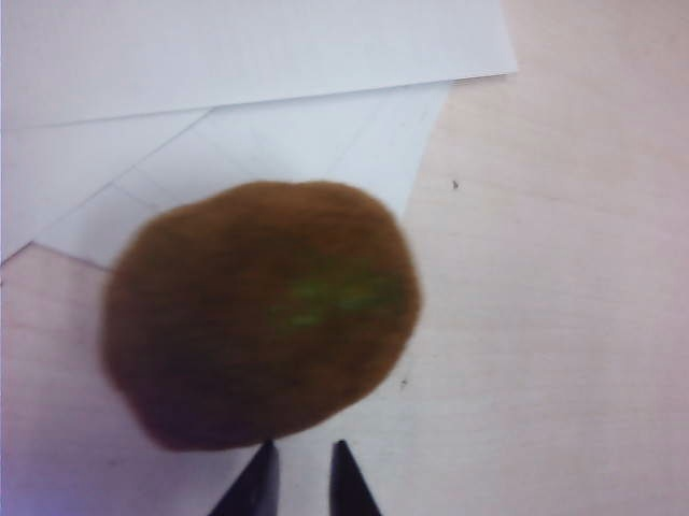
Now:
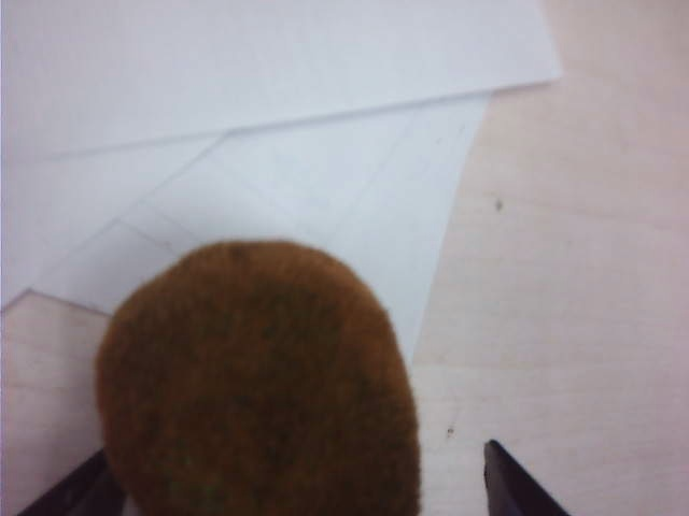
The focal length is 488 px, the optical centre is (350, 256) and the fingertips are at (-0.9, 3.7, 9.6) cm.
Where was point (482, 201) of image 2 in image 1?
[440, 181]
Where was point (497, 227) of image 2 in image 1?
[453, 204]
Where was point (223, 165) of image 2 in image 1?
[206, 138]
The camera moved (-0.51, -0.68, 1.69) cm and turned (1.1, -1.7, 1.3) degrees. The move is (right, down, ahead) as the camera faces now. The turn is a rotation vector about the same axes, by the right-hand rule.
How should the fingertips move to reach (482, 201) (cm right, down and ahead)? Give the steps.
In image 1: (440, 181)
Lens distortion: small
Without the rotation = (440, 181) rotated by (-1.1, 1.7, -1.3) degrees = (453, 188)
Disparity in x = 453 - 482 = -29 px
Pixels from centre = 453 - 350 = 103 px
Depth = (focal length * move right - pixels from centre * move ahead) / disparity = (488 * (-0.51) - 103 * 1.69) / (-29) = (-248.88 - 174.07) / (-29) = -422.95 / (-29) = 14.6 cm
Right of the camera = (x - centre x) * depth / focal length = (482 - 350) * 14.6 / 488 = 3.9 cm
Down from the camera = (y - centre y) * depth / focal length = (201 - 256) * 14.6 / 488 = -1.6 cm
From the fingertips = (right, down, depth) - fingertips = (3.9, -1.6, 14.6) - (-0.9, 3.7, 9.6) = (4.8, -5.3, 5.0) cm
Between the fingers? no
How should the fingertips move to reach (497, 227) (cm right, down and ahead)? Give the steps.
In image 1: (453, 204)
Lens distortion: small
Without the rotation = (453, 204) rotated by (-1.1, 1.7, -1.3) degrees = (467, 211)
Disparity in x = 467 - 497 = -30 px
Pixels from centre = 467 - 350 = 117 px
Depth = (focal length * move right - pixels from centre * move ahead) / disparity = (488 * (-0.51) - 117 * 1.69) / (-30) = (-248.88 - 197.73) / (-30) = -446.61 / (-30) = 14.9 cm
Right of the camera = (x - centre x) * depth / focal length = (497 - 350) * 14.9 / 488 = 4.5 cm
Down from the camera = (y - centre y) * depth / focal length = (227 - 256) * 14.9 / 488 = -0.9 cm
From the fingertips = (right, down, depth) - fingertips = (4.5, -0.9, 14.9) - (-0.9, 3.7, 9.6) = (5.4, -4.6, 5.3) cm
Between the fingers? no
